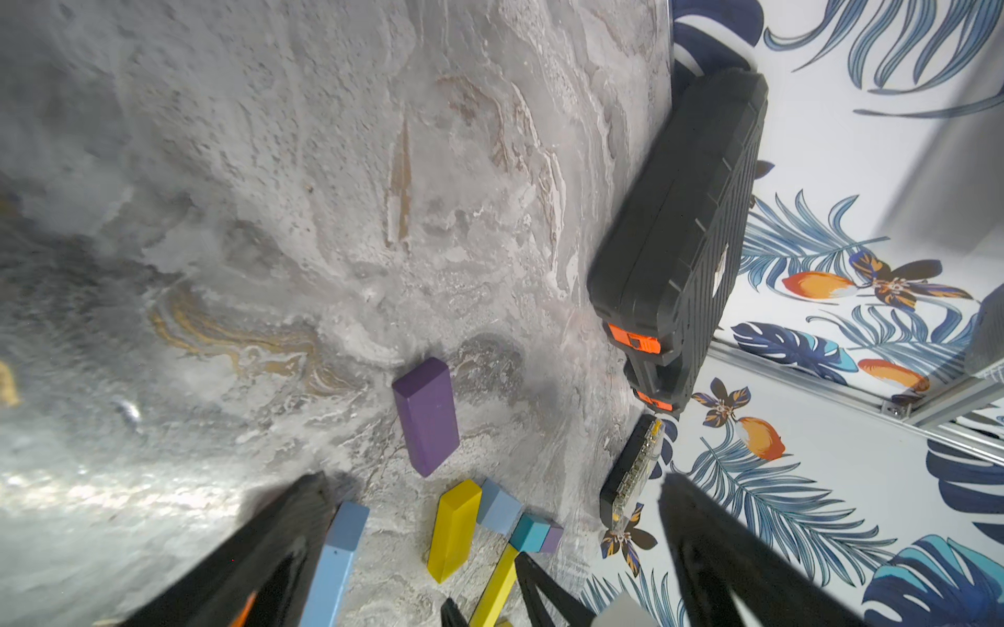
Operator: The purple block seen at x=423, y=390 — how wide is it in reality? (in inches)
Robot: 1.3 inches
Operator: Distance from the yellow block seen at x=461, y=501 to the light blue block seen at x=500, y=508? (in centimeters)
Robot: 6.9 centimeters
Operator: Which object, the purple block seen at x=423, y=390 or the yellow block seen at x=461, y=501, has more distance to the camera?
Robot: the yellow block
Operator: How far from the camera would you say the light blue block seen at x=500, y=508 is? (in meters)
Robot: 0.298 meters
